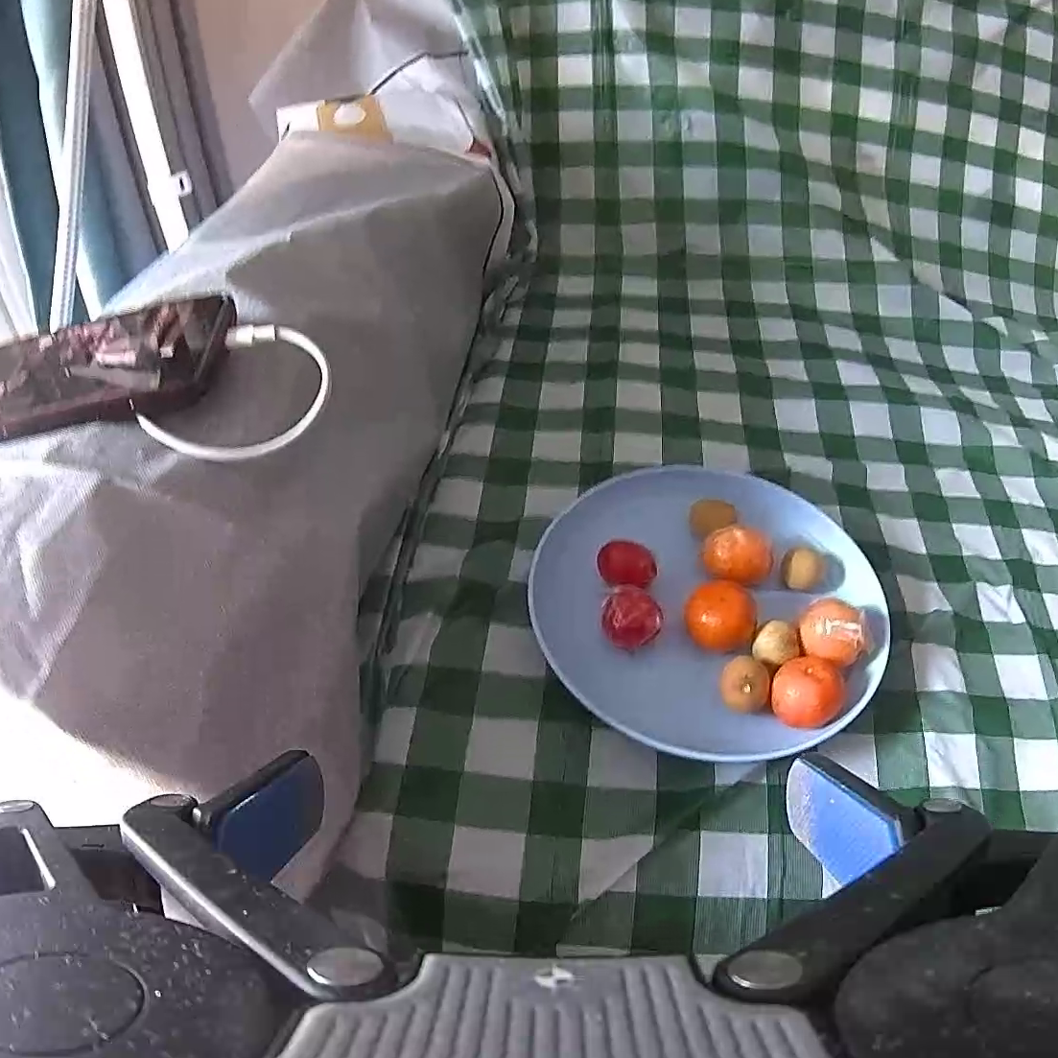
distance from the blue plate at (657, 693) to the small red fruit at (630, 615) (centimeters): 4
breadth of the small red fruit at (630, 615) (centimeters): 3
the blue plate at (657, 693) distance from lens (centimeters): 35
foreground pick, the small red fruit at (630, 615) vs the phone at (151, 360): phone
